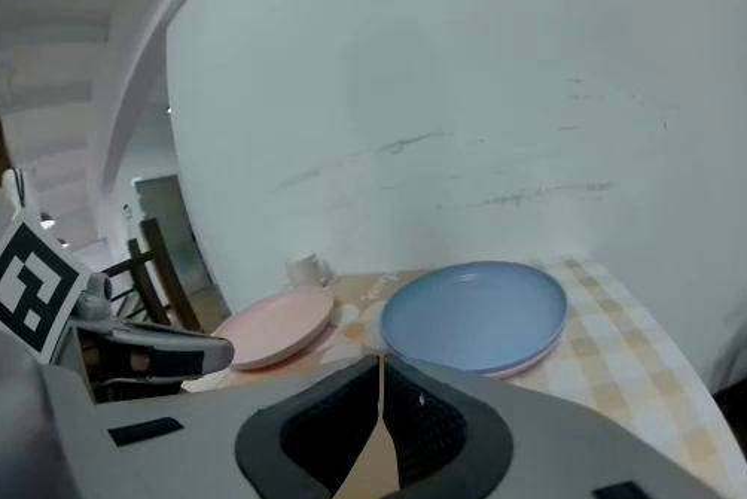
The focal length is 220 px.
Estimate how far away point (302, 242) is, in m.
0.64
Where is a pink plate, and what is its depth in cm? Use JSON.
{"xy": [283, 322], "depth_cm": 43.1}
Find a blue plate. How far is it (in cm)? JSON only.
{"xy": [484, 318], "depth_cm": 29.8}
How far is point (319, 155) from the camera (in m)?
0.53
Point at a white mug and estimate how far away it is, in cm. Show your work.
Location: (305, 273)
Opposite edges: (288, 278), (324, 266)
Size in pixels = sqrt((324 - 288)^2 + (278 - 266)^2) = 38 px
True size ≈ 9.2 cm
Depth = focal length * true size / size in pixels = 220 * 9.2 / 38 = 53.3 cm
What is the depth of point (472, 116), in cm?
37.8
